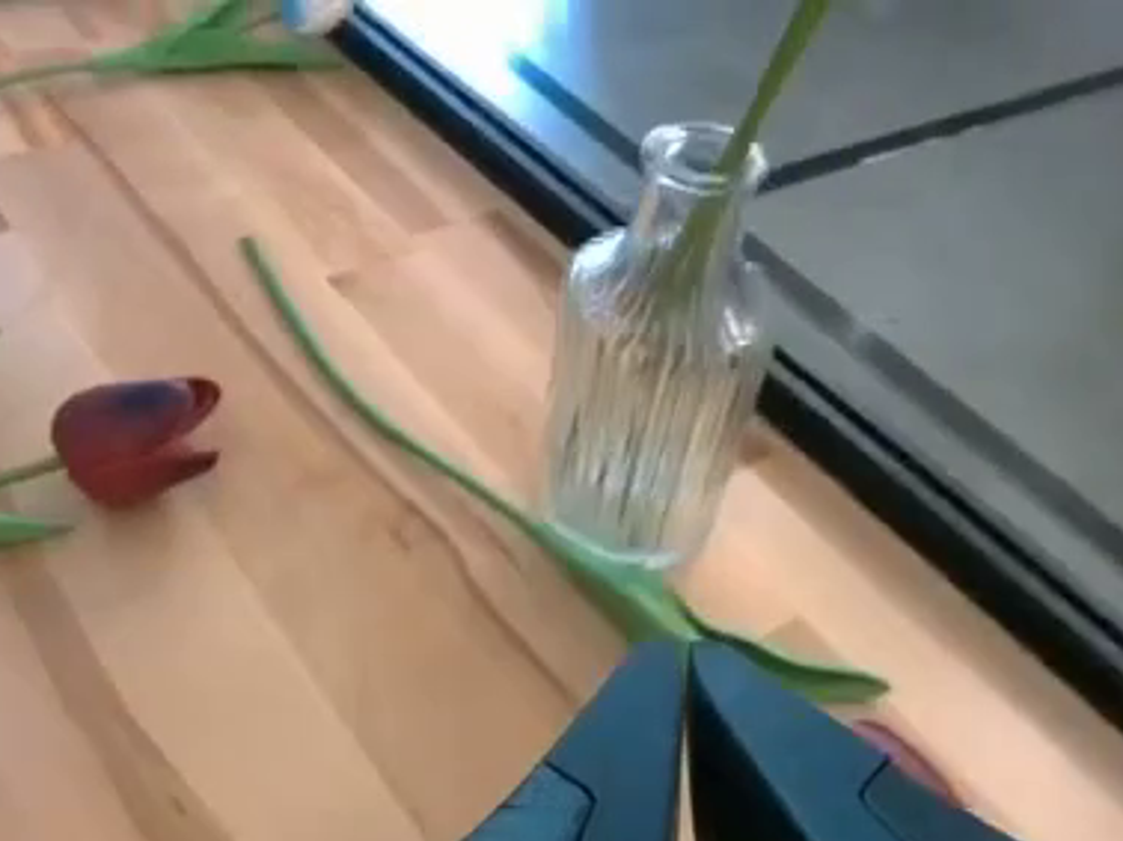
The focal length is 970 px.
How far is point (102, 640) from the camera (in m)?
0.263
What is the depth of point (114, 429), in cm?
27.1
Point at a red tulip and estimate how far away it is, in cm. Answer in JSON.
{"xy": [123, 420], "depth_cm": 27.2}
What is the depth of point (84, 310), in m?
0.345
